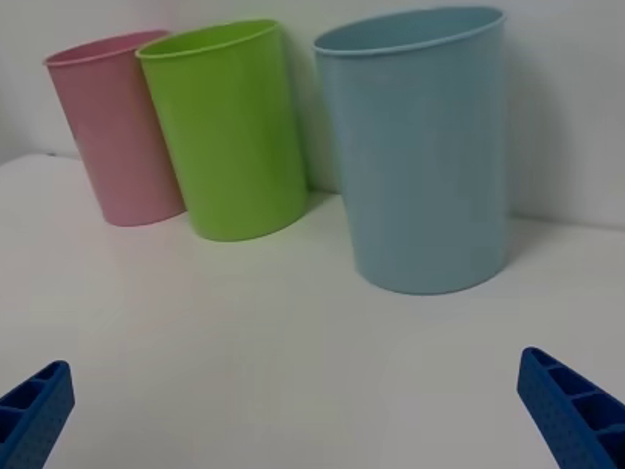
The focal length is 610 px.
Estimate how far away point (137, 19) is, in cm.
83.0
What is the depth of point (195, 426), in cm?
43.8
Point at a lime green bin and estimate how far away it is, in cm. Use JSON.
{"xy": [225, 114], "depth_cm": 62.5}
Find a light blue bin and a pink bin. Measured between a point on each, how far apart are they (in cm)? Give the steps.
Light blue bin: pixel (420, 124), depth ≈ 46.0 cm
Pink bin: pixel (107, 103), depth ≈ 69.9 cm
Offset in the image plane ≈ 31.7 cm
Depth offset = 69.9 - 46.0 = 23.9 cm
Distance = √(offset in the image plane² + depth offset²) = √(31.7² + 23.9²) = 39.7 cm
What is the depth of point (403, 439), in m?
0.393
